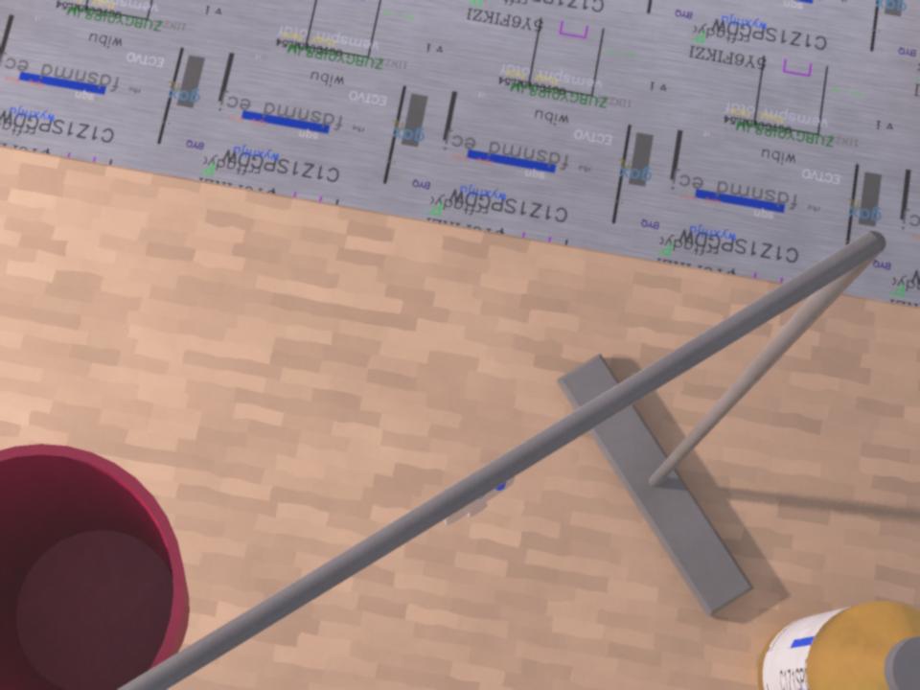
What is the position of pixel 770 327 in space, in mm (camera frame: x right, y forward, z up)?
(185, 870, 11)

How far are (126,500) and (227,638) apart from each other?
0.07 m

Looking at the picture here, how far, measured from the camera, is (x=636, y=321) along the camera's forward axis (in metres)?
0.87

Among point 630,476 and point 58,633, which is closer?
point 58,633

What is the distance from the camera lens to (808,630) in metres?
0.74

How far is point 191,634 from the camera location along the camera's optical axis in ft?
2.71

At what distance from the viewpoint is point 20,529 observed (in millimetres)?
442

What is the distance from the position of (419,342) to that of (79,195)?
22.7cm

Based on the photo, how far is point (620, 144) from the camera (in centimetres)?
166.4

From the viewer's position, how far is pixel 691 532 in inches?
32.65

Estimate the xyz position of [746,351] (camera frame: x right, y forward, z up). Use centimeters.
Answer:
(17.0, 86.7, -0.4)

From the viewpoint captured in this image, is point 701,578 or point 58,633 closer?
point 58,633

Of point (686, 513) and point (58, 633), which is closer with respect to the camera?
point (58, 633)

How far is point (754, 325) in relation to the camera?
0.39 metres

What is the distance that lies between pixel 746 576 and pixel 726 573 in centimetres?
1.1

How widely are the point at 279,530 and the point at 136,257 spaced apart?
0.19m

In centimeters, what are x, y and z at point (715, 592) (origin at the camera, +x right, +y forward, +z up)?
(14.4, 82.1, -13.9)

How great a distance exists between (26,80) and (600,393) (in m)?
1.06

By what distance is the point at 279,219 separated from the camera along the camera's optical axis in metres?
0.89

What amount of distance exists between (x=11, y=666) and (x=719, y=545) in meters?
0.48

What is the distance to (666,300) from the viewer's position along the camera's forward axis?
0.87m
